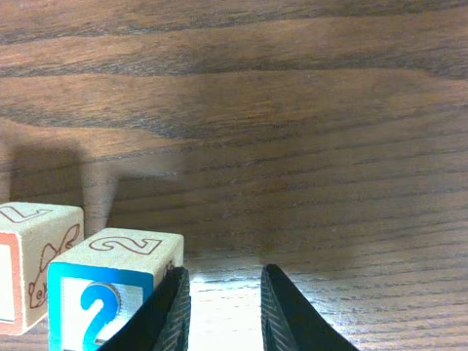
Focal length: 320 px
Input: Looking at this photo's reflection in a mirror, which side of the picture is the blue-bordered block located at column 105, row 274 on, right or left?
(a) left (b) right
Output: b
Input: In normalised coordinates running from -1 at the left edge to +1 at the right edge, is the blue-bordered block located at column 105, row 274's horizontal coordinate negative or positive?
(a) positive (b) negative
Output: b
